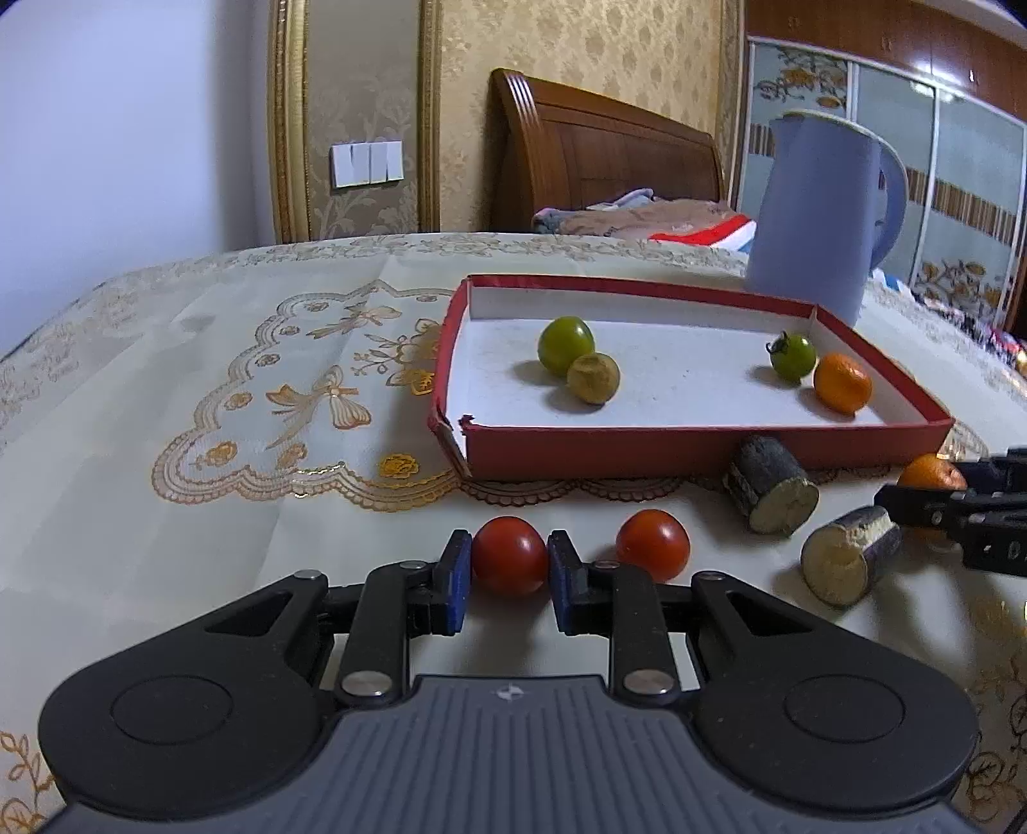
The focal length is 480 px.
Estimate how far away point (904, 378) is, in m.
0.259
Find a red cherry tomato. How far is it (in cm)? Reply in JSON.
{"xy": [509, 557], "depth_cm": 14.1}
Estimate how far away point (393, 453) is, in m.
0.222
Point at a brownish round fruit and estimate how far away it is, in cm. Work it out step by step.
Position in the image: (594, 379)
Endpoints: (571, 365), (617, 391)
Size in the image = sqrt((617 - 571)^2 + (391 - 365)^2) = 53 px
Physical size ≈ 2.8 cm
Depth = focal length * physical size / size in the image = 480 * 2.8 / 53 = 25.4 cm
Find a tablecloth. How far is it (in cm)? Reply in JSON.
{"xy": [193, 488], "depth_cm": 19.0}
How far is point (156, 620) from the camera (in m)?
0.130
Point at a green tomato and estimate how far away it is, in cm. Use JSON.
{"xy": [565, 345], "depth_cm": 27.0}
